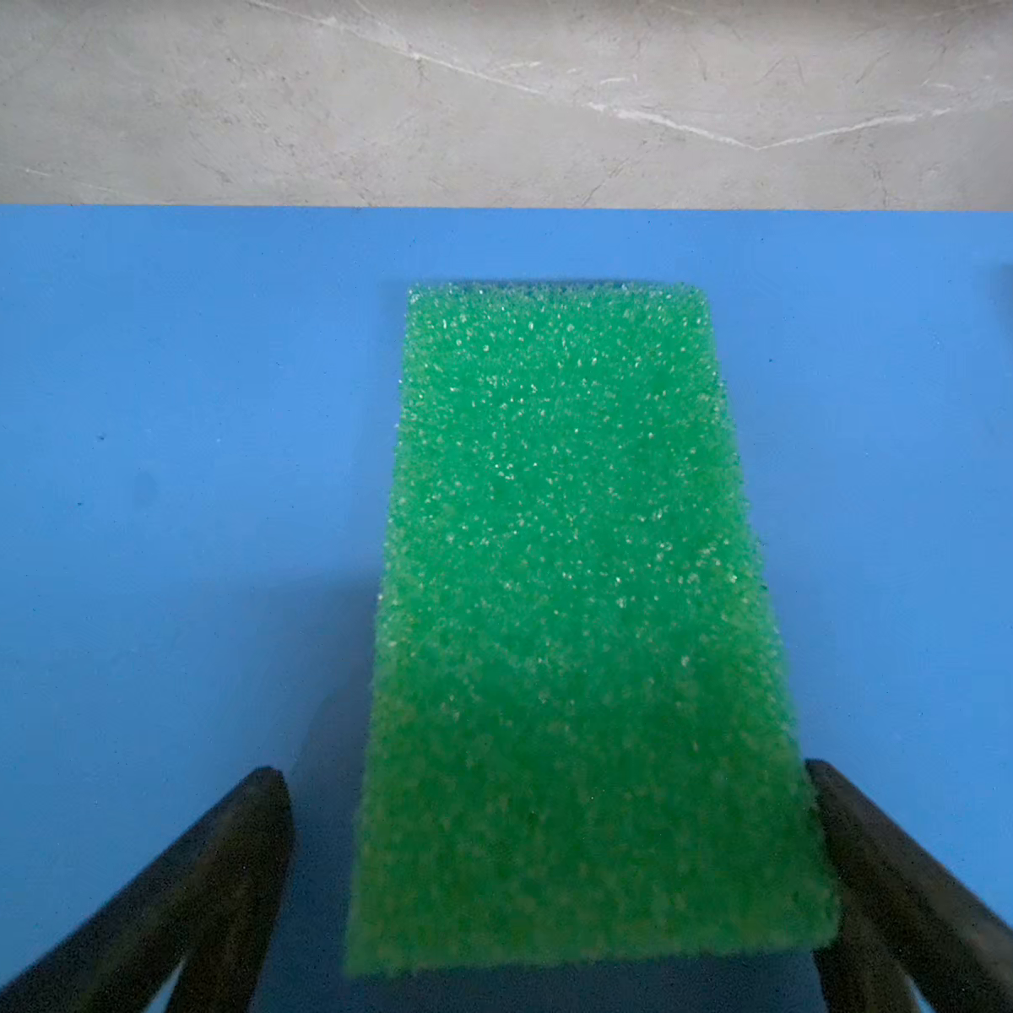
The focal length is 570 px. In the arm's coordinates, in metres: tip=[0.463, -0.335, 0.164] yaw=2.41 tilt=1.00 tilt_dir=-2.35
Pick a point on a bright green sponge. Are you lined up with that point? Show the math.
Bright green sponge: at (570, 613)
Spot straight below the gripper: (538, 805)
Offset right in the image ≈ 0.004 m
Offset up in the image ≈ 0.025 m
Image right, in the arm's axes = (cos(yaw), sin(yaw)) = (cos(2.41), sin(2.41)) = (-0.744, 0.668)
Image up, in the arm's axes = (-sin(yaw), cos(yaw)) = (-0.668, -0.744)
Move = offset right · image right + offset up · image up = 0.004 · (-0.744, 0.668) + 0.025 · (-0.668, -0.744) = (-0.020, -0.016) m
Goal = tip + move = (0.463, -0.335) + (-0.020, -0.016) = (0.443, -0.351) m
Length of the move = √((-0.020)² + (-0.016)²) = 0.026 m
Lined up (within 0.02 m)? 0.026 ≥ 0.02, so no
